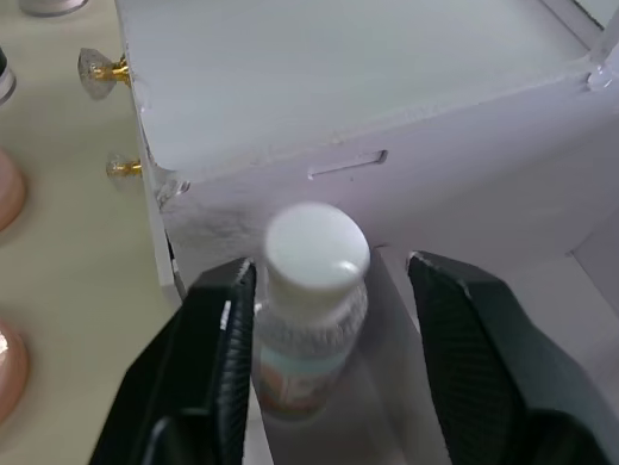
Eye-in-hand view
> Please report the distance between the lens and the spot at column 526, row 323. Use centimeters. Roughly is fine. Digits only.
7
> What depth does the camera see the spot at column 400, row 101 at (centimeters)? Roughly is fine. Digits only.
12
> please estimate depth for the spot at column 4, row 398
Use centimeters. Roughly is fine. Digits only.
18
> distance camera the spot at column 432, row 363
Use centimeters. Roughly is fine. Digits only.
9
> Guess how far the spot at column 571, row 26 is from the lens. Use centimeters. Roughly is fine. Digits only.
13
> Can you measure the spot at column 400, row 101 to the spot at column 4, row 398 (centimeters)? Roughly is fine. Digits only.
19
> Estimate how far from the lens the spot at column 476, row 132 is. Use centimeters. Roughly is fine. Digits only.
13
